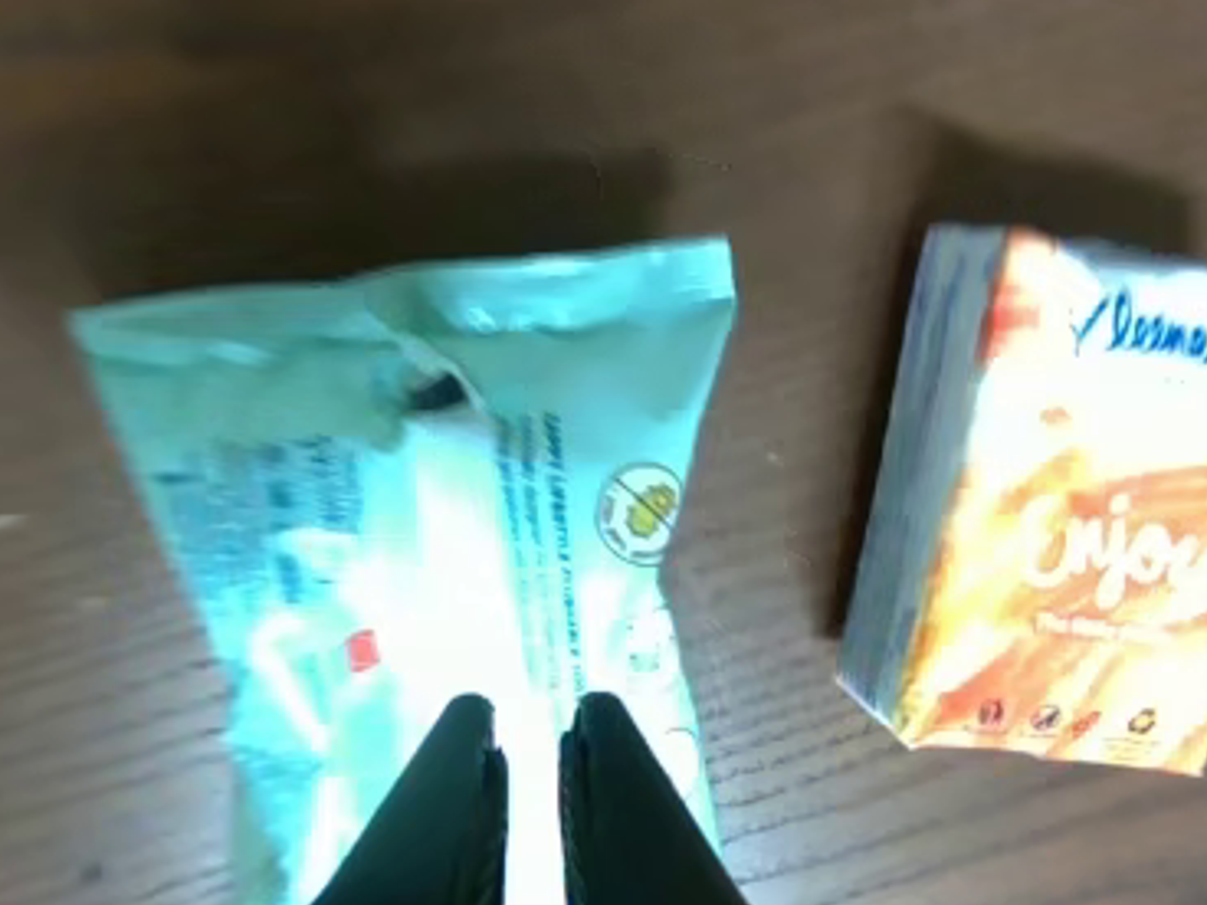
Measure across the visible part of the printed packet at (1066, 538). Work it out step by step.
True size ≈ 7.0 cm
Endpoints: (1025, 751), (1123, 249)
Apparent size = √((1123 − 1025)² + (751 − 249)²) = 511 px
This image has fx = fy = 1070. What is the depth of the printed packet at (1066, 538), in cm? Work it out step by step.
Distance = focal length × true size ÷ apparent size = 1070 × 7.0 ÷ 511 = 14.7 cm
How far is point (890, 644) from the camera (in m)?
0.153
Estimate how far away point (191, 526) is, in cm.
13.2
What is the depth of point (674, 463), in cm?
13.3
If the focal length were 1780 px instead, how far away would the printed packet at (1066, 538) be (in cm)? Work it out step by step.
Distance = focal length × true size ÷ apparent size = 1780 × 7.0 ÷ 511 = 24.4 cm
